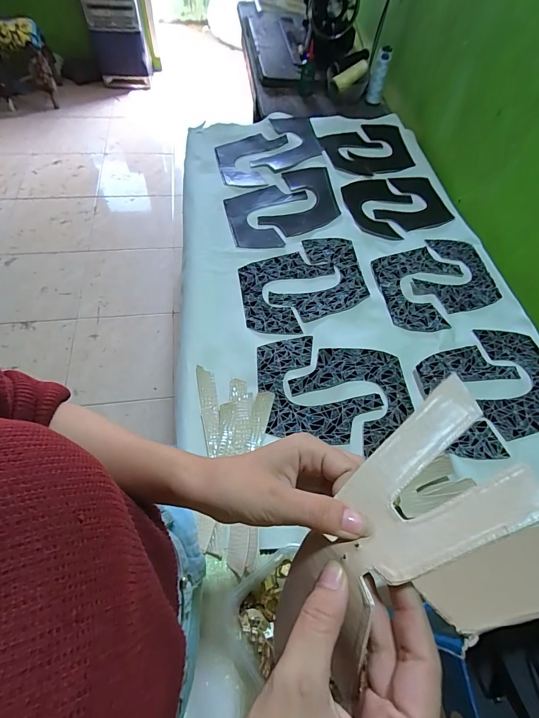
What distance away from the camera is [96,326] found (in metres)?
1.42

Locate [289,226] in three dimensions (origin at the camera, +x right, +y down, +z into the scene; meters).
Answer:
(0.043, -0.283, 0.728)

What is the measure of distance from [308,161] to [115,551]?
2.765ft

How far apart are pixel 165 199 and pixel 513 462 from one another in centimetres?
188.3

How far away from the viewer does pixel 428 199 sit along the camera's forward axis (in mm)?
787

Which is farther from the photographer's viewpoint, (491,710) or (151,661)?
(491,710)

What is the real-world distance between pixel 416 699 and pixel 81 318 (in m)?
1.58

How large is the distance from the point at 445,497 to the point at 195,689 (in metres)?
0.36

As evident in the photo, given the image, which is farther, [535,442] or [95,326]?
[95,326]

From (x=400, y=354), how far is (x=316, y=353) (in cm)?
14.2

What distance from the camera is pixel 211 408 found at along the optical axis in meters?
0.53

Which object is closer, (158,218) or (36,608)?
(36,608)

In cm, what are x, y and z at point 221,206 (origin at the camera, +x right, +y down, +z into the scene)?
(-10.5, -33.4, 74.9)

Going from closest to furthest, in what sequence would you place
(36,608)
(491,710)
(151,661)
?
(36,608), (151,661), (491,710)

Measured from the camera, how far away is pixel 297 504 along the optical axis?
19.1 cm

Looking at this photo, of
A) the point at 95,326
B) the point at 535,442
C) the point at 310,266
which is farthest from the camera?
the point at 95,326

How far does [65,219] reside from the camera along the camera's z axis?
1.70 meters

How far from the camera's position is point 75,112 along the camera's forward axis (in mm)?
2098

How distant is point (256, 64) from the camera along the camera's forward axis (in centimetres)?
106.8

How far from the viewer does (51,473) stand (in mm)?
173

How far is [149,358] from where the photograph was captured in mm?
1378

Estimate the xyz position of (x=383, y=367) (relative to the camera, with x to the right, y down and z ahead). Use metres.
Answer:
(0.185, 0.014, 0.554)

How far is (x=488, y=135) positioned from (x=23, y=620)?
991mm
